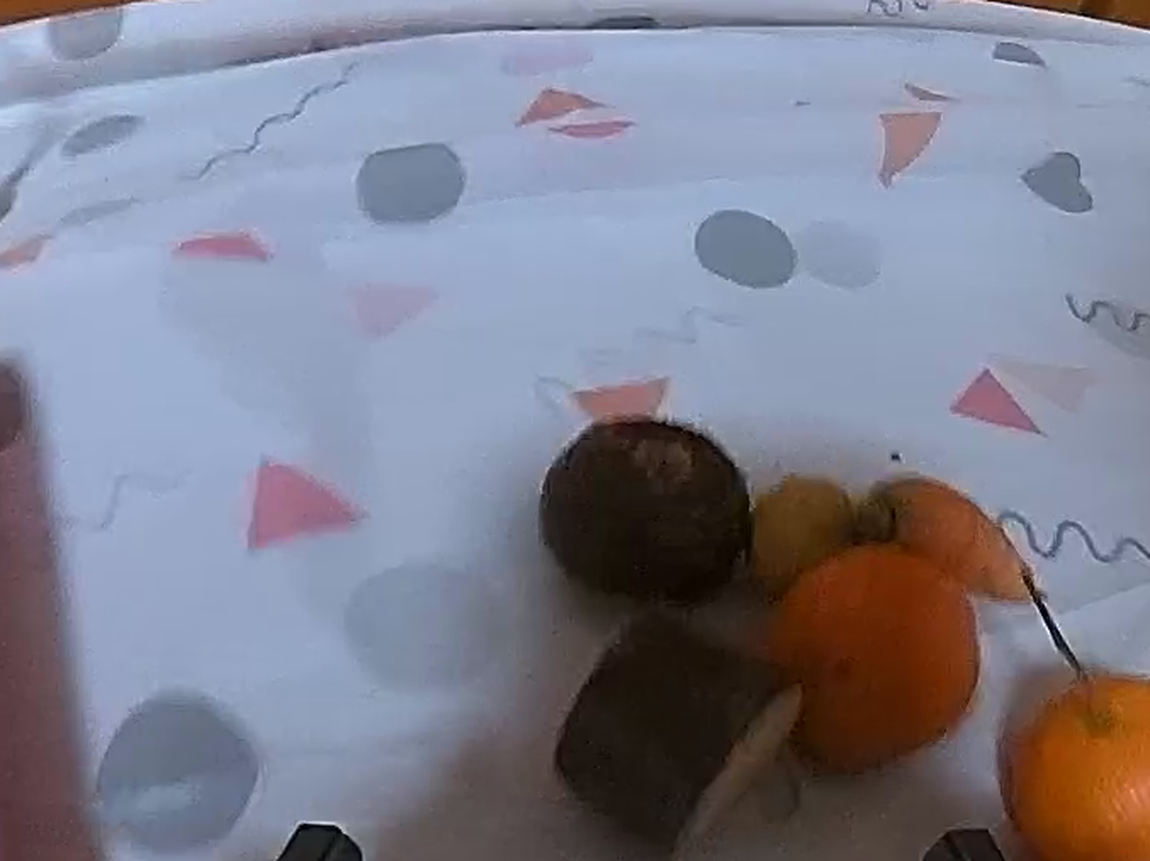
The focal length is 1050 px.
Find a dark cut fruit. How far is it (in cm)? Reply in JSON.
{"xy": [671, 751], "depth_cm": 15.9}
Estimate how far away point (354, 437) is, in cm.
23.0
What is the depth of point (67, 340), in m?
0.232
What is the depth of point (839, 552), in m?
0.198
